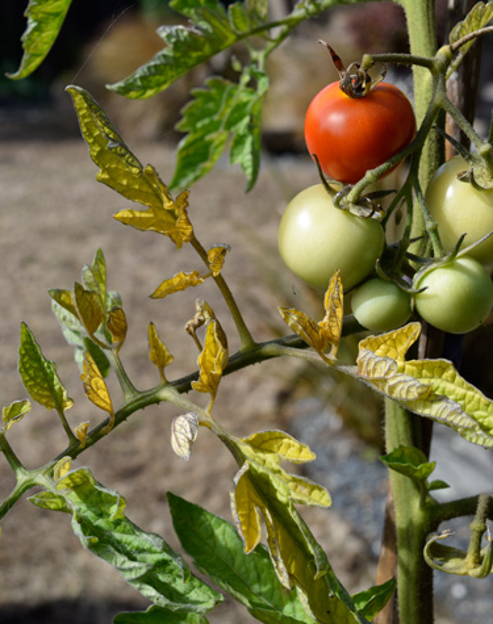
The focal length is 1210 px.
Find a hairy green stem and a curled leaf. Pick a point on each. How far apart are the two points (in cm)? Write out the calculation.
Hairy green stem: at (228, 300), depth ≈ 69.9 cm
Curled leaf: at (325, 326), depth ≈ 64.5 cm
Gap in the image plane ≈ 5.5 cm
Depth gap = 69.9 - 64.5 = 5.4 cm
Straight-line distance = sqrt(gap in the image plane^2 + depth gap^2) = sqrt(5.5^2 + 5.4^2) = 7.7 cm
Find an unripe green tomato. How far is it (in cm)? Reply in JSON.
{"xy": [328, 241], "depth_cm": 67.7}
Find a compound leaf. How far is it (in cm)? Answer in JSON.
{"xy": [130, 547], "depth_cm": 63.9}
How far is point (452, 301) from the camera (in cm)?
65.8
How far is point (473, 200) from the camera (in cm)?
67.6
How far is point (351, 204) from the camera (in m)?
0.672
